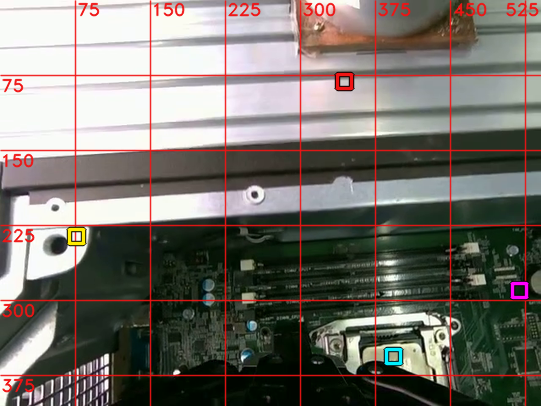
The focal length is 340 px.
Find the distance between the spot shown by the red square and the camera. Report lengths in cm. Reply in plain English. About 28.4 cm.
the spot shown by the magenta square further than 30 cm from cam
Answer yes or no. no
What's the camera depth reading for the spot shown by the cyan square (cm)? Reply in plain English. About 21.0 cm.
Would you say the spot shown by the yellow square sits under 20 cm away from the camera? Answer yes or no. yes
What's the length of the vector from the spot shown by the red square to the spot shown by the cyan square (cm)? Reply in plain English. It comes to 21.4 cm.
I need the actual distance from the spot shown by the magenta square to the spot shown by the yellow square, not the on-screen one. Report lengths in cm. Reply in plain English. I get 27.0 cm.
